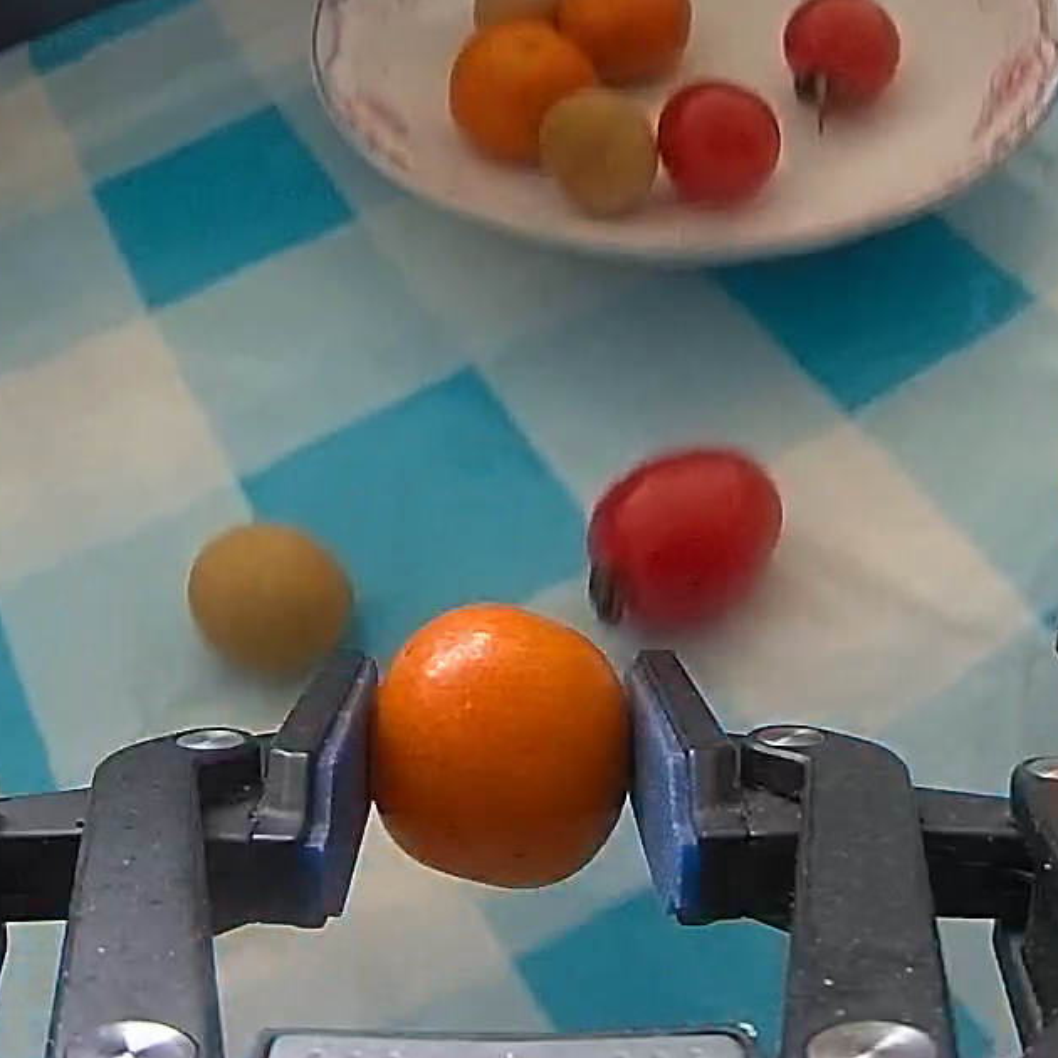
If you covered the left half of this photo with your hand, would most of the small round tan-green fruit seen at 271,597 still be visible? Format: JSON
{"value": "no"}
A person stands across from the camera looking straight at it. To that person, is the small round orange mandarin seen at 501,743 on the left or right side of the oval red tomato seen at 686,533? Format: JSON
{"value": "right"}
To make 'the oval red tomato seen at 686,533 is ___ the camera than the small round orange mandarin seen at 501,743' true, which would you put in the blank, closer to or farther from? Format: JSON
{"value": "farther from"}
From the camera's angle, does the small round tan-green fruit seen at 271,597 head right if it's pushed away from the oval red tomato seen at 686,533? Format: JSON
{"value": "no"}
